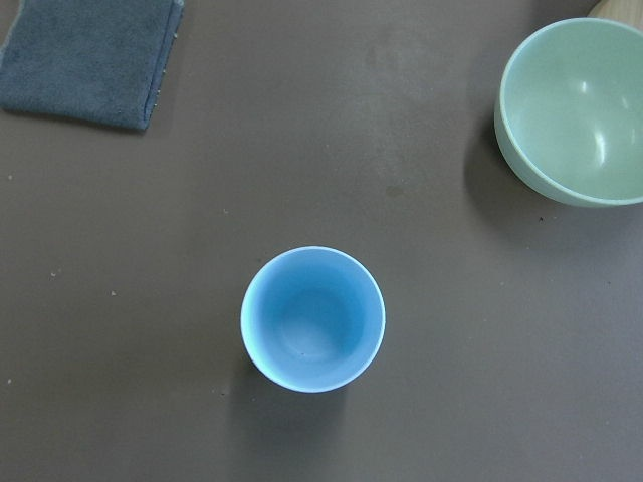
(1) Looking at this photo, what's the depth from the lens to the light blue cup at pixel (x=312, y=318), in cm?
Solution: Approximately 32.8 cm.
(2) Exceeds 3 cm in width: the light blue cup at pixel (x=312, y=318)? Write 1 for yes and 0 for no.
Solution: 1
